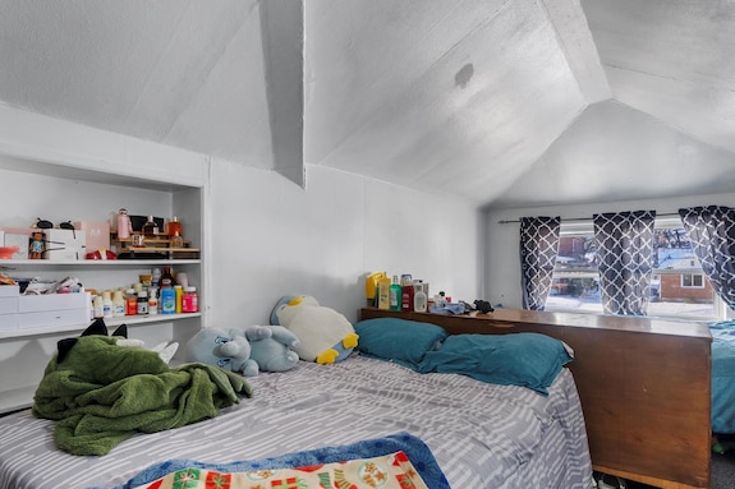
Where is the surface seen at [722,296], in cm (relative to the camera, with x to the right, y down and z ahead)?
(312, 46, 365)

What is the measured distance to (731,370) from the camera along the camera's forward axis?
8.72 feet

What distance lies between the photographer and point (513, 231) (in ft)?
15.7

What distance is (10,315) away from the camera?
61.9 inches

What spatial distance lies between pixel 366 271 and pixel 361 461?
2093mm

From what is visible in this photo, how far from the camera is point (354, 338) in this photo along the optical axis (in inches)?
92.9

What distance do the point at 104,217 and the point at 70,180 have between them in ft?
0.70

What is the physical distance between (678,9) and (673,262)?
325cm

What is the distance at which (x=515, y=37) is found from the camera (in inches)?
81.9

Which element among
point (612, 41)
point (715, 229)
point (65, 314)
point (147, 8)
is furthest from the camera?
point (715, 229)

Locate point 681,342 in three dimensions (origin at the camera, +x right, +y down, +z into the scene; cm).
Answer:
(147, 46, 195)

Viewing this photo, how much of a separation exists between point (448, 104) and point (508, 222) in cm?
266

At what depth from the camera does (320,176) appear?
2.77m

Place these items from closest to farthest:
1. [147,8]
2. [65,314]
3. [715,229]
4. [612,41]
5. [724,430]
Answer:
[147,8], [65,314], [612,41], [724,430], [715,229]

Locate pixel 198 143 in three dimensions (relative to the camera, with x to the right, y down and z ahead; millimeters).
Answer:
(-840, -503, 2063)

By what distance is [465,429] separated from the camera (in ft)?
4.43

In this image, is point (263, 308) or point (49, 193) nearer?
point (49, 193)

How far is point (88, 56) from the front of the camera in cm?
146

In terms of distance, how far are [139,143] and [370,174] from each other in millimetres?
1591

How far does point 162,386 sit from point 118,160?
106cm

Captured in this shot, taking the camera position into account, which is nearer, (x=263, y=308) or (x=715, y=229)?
(x=263, y=308)

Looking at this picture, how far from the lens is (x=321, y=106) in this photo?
2.15 metres

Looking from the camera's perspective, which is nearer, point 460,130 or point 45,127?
point 45,127
